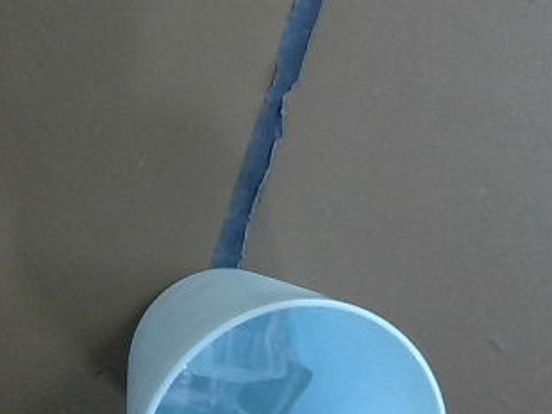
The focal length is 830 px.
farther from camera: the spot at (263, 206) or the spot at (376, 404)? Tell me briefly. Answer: The spot at (263, 206).
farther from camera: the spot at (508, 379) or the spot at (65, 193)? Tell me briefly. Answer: The spot at (508, 379).
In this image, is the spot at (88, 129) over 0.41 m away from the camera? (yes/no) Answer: no
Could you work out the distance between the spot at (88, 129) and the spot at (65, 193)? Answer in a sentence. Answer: It's about 0.021 m.
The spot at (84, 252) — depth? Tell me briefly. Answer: Depth: 0.258 m.
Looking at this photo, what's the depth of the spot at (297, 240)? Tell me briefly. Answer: 0.278 m, roughly.
